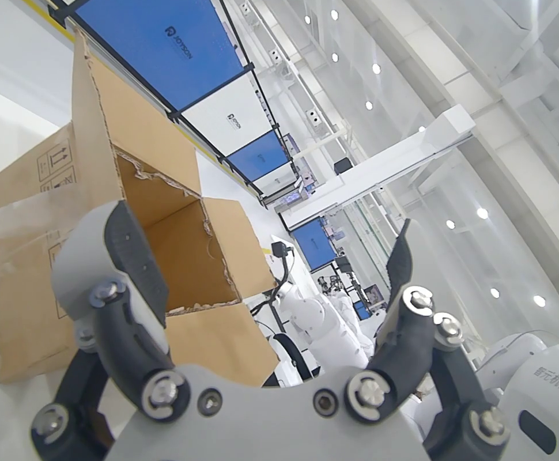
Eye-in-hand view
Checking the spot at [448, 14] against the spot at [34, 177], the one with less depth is the spot at [34, 177].
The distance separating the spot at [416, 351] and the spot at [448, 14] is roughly 5.74m.
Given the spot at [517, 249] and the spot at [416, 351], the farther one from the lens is the spot at [517, 249].
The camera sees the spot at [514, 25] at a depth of 3.17m.
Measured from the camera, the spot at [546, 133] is 3.66m away.
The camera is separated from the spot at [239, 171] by 4.30m.
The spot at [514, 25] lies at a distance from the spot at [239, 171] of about 4.19m.
